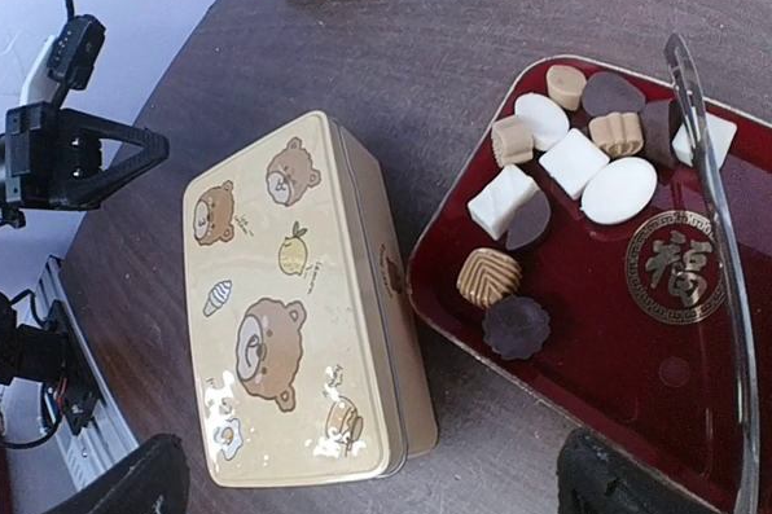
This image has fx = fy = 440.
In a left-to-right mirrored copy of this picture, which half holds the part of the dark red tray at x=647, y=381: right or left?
left
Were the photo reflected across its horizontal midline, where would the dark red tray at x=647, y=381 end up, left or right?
right
